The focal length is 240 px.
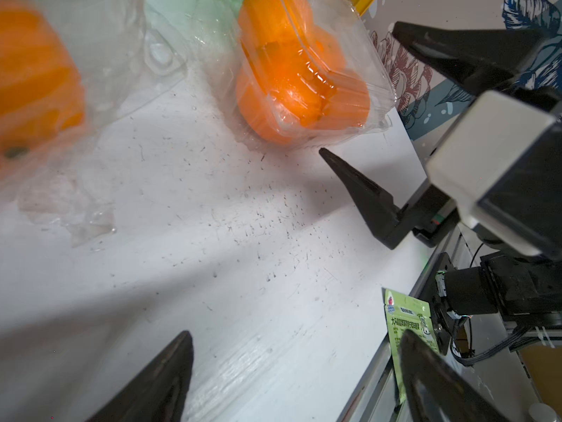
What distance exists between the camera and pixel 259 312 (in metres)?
0.169

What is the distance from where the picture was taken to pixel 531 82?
1.440ft

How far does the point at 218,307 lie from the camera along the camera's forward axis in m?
0.153

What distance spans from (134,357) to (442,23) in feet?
2.517

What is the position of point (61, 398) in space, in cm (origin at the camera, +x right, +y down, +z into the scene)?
(-8.9, 7.1, 10.3)

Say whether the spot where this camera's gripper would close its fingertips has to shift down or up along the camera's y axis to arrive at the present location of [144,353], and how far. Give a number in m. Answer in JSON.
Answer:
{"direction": "down", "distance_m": 0.018}

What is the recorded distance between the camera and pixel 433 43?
5.43 inches

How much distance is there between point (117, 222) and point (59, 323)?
0.047 meters

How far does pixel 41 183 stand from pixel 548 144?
0.199 metres

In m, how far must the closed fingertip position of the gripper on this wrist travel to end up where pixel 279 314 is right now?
0.086

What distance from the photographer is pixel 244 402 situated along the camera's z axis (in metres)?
0.146

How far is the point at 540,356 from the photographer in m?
0.528

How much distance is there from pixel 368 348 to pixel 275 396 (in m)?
0.117

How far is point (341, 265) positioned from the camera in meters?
0.244

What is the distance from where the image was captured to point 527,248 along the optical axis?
0.071 m

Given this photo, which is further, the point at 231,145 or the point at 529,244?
the point at 231,145

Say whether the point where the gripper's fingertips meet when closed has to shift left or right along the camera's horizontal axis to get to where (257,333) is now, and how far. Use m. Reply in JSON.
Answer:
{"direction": "left", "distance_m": 0.021}

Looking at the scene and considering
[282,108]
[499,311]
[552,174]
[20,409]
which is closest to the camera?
[552,174]

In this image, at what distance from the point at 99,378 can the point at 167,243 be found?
63 mm

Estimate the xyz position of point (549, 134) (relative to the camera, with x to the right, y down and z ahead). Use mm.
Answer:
(78, -21, 63)

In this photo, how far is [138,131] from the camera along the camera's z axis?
0.512ft

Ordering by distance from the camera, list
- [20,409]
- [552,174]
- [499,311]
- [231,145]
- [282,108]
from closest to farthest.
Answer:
[552,174], [20,409], [282,108], [231,145], [499,311]

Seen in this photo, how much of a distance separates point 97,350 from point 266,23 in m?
0.229

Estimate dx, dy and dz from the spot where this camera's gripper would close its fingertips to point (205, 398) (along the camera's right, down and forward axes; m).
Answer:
(-0.047, 0.047, 0.038)

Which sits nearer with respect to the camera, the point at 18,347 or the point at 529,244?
the point at 529,244

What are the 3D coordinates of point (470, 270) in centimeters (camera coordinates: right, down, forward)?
(28.6, 8.4, 34.1)
